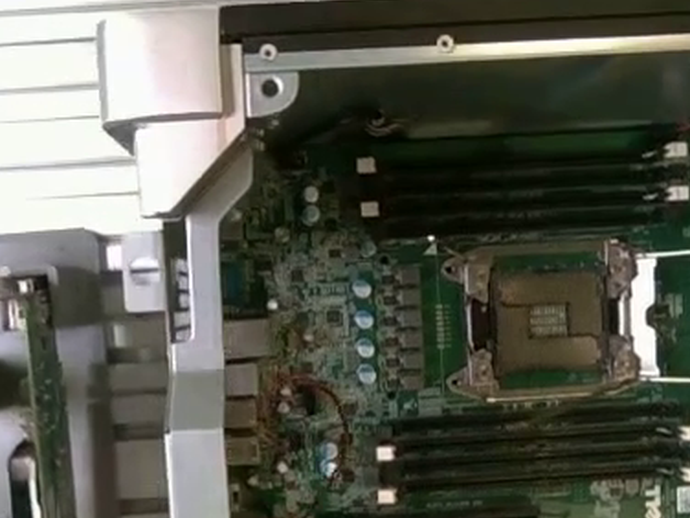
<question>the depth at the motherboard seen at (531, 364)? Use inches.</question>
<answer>14.3 inches</answer>
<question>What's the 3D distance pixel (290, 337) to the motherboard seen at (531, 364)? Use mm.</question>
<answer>120 millimetres</answer>
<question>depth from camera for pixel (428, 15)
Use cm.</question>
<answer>21.3 centimetres</answer>
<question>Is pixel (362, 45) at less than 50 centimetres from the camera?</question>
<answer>Yes</answer>
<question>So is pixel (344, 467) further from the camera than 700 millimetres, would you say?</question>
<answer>No</answer>
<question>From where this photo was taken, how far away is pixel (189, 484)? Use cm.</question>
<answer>19.9 centimetres</answer>
